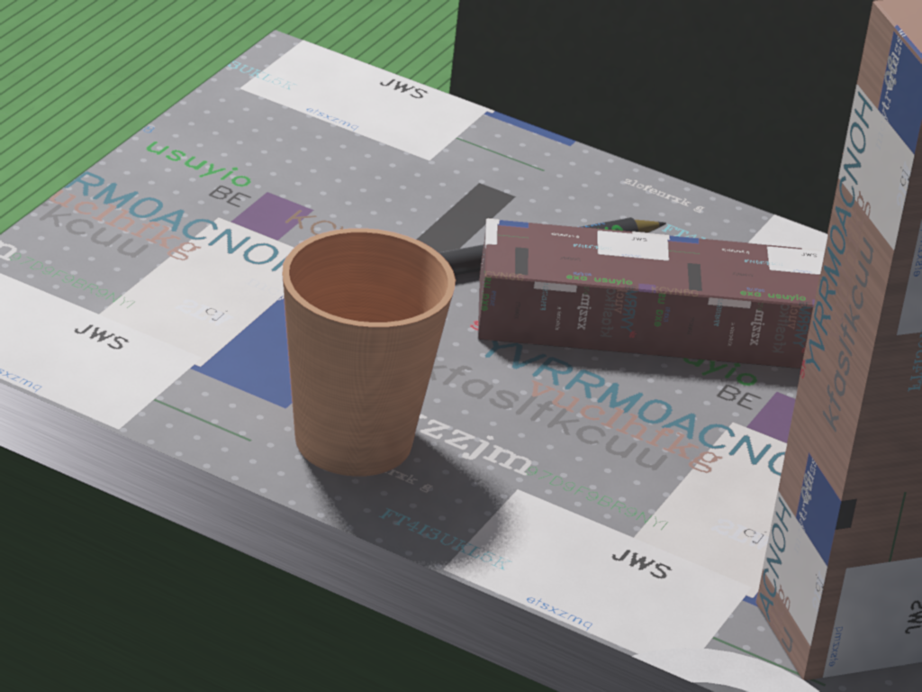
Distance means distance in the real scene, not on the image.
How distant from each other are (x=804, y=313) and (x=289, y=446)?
0.253 metres

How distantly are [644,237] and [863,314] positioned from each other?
0.299m

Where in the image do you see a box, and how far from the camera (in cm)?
(646, 293), 144.5 cm

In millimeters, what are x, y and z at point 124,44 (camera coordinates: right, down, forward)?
(-379, -340, 3501)

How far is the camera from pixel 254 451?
4.518 feet

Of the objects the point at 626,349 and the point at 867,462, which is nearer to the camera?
the point at 867,462

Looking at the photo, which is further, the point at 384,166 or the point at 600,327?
the point at 384,166

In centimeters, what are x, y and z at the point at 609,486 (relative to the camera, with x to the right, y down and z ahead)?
(6.6, 6.2, 138.1)

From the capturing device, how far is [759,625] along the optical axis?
131.3 cm

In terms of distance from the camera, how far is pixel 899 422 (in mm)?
1215

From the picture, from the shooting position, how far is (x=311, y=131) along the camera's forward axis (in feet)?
5.252

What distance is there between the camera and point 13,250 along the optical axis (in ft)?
4.878

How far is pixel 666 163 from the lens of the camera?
6.239ft

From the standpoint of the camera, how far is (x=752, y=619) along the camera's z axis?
1315mm

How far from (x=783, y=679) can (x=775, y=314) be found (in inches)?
11.00

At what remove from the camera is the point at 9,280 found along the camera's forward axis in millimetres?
1466

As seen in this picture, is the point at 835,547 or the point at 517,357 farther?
the point at 517,357

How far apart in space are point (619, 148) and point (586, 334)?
1.545 feet
